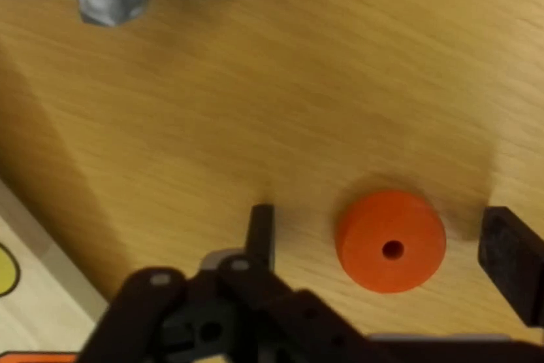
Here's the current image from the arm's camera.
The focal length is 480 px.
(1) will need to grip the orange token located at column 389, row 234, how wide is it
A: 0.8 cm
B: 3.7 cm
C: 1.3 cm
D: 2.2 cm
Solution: B
